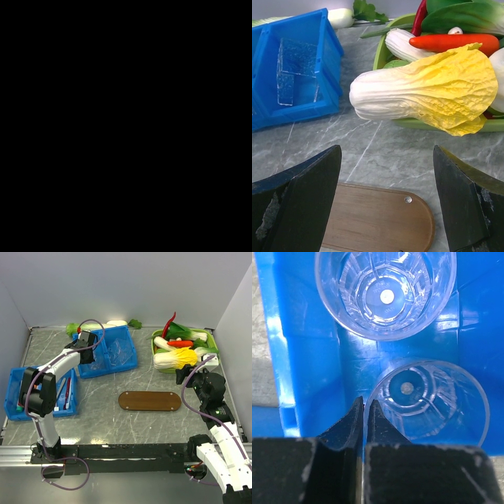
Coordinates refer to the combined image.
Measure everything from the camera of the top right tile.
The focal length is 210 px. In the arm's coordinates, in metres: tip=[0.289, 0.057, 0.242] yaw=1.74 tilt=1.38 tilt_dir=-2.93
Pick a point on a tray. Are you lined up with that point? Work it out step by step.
Tray: pixel (379, 220)
Going straight down, the gripper lands at: (418, 198)
Error right in the image ≈ -0.063 m
Error up in the image ≈ -0.032 m
Image right, in the arm's axes = (cos(yaw), sin(yaw)) = (cos(1.74), sin(1.74)) = (-0.168, 0.986)
Image up, in the arm's axes = (-sin(yaw), cos(yaw)) = (-0.986, -0.168)
Move = error right × image right + error up × image up = -0.063 × (-0.168, 0.986) + (-0.032) × (-0.986, -0.168) = (0.042, -0.057) m
Target = tip + move = (0.289, 0.057) + (0.042, -0.057) = (0.331, 0.000) m
Distance to move = √(0.042² + (-0.057)²) = 0.071 m
Lined up (within 0.02 m)? 0.071 ≥ 0.02, so no
